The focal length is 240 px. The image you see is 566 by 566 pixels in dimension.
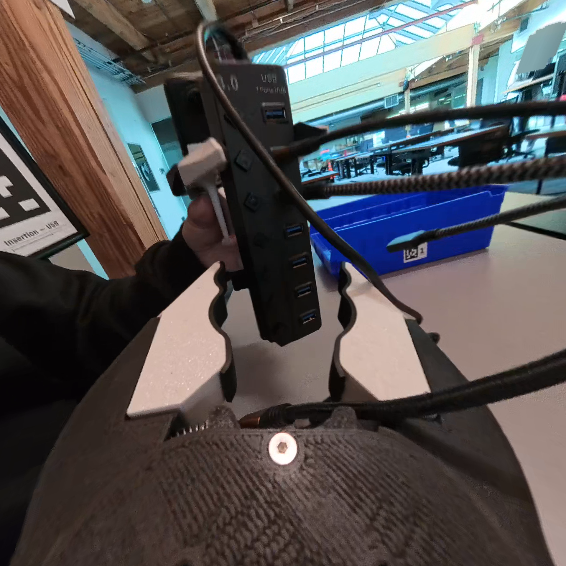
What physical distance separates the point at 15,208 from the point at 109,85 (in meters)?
4.879

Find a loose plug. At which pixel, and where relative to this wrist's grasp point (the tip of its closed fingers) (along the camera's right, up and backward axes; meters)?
[404,243], offset (0.098, 0.018, -0.038)

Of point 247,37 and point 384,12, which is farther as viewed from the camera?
point 384,12

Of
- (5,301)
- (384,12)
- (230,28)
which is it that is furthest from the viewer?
(384,12)

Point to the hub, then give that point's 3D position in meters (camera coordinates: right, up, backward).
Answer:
[269, 214], at (-0.008, 0.042, -0.144)

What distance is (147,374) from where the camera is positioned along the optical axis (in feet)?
0.224

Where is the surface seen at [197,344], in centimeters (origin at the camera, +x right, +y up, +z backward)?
(-2.8, -2.0, -7.8)

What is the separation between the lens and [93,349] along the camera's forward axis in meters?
0.309

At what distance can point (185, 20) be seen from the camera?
3.786 m

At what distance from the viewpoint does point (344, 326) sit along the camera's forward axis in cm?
10.9

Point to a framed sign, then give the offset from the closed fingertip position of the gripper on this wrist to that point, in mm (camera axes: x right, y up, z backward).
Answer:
(23,214), offset (-609, 147, -405)

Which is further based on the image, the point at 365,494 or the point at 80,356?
the point at 80,356

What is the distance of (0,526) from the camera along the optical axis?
17.4 cm

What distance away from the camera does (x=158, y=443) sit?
0.053m

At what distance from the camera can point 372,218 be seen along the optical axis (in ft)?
1.869

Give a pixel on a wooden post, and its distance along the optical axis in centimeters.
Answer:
[77, 138], 62.9 centimeters

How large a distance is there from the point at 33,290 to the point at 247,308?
0.939ft

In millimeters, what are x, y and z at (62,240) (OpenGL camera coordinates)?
(-584, 114, -629)

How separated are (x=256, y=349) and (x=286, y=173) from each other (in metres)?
0.249

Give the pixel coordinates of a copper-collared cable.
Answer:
[429,395]

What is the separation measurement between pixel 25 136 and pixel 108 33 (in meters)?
4.760

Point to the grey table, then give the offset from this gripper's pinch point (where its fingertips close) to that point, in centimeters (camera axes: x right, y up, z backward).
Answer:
(460, 321), offset (21.2, -6.0, -13.1)

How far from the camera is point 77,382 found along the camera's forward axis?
1.017 ft
